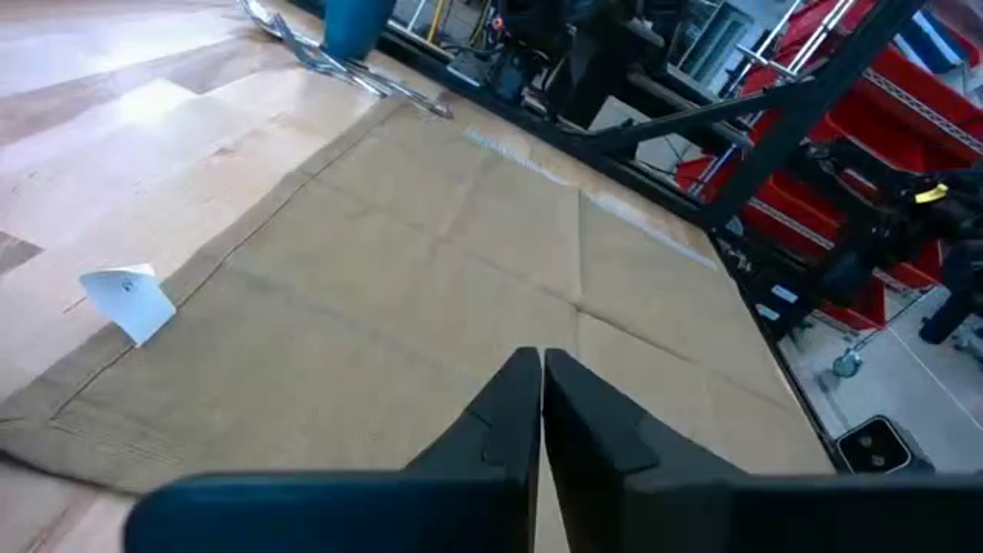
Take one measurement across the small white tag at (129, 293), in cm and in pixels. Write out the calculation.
Actual size ≈ 3.1 cm
Opposite edges: (106, 269), (162, 326)
Apparent size = √((162 - 106)² + (326 - 269)²) = 80 px
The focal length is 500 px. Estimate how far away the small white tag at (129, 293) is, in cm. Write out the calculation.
Distance from the camera = focal length × actual size / apparent size = 500 × 3.1 / 80 = 19.4 cm
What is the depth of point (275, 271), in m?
0.25
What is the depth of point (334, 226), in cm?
29.5
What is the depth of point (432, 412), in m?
0.23
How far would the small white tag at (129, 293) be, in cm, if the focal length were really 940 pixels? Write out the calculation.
Distance from the camera = focal length × actual size / apparent size = 940 × 3.1 / 80 = 36.4 cm
